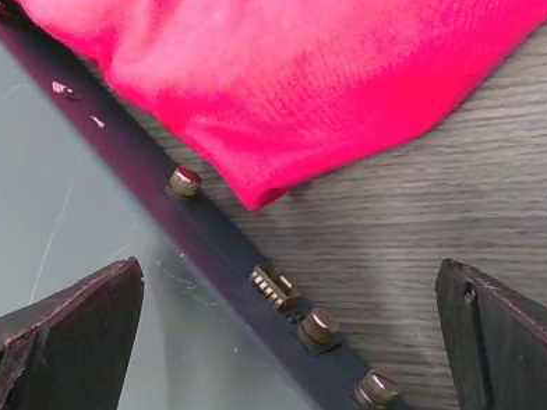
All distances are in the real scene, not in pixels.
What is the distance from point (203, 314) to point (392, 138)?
0.075m

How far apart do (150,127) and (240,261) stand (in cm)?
7.7

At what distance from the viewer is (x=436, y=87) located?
0.153 m

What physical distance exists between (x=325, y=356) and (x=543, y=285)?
2.50 inches

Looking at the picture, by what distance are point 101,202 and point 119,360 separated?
0.062 m

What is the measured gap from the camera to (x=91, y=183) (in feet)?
0.591

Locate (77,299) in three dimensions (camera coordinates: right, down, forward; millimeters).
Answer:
(-39, 19, 111)

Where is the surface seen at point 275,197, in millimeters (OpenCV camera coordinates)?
(1, -2, 176)

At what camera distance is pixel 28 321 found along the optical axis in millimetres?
98

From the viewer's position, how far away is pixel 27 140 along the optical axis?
7.92 inches

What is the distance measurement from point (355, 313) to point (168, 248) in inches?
2.44

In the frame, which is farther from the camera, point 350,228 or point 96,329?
point 350,228

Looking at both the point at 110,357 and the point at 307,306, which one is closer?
the point at 110,357

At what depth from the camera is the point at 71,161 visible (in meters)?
0.186

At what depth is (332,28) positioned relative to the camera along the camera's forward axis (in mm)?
164

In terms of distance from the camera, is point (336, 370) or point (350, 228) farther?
point (350, 228)

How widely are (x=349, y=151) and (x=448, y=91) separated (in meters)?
0.033

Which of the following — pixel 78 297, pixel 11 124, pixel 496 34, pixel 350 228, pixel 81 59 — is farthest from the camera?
pixel 81 59

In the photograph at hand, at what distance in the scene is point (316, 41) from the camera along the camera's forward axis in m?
0.166

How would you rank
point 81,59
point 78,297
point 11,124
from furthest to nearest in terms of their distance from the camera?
point 81,59 > point 11,124 > point 78,297

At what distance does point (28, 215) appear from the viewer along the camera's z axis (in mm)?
198

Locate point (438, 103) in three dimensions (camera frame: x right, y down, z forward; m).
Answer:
(0.048, -0.029, 0.155)

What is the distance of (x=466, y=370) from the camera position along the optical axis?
123mm
